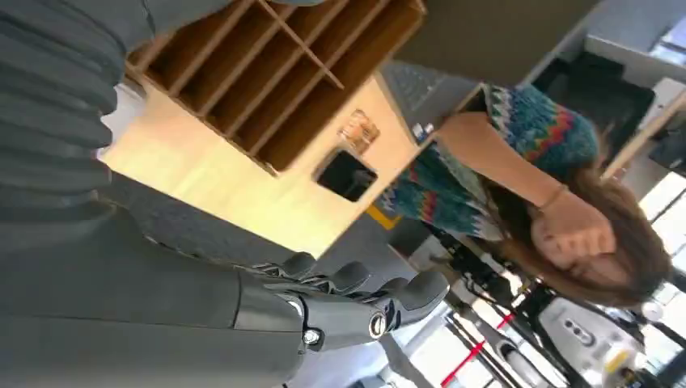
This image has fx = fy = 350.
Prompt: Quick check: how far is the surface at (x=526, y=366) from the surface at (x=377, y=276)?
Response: 1.60 meters or so.

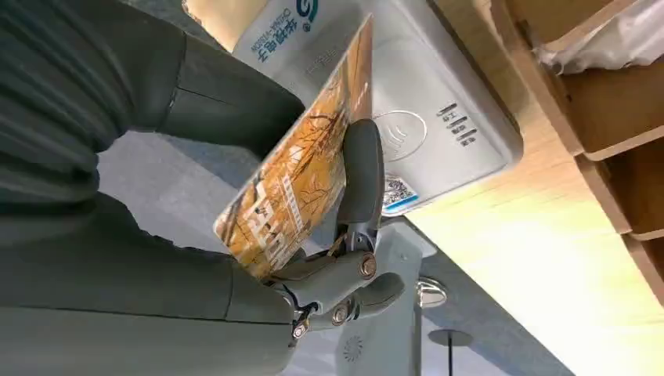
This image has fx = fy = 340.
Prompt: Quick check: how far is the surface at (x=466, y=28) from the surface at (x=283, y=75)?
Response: 0.08 meters or so.

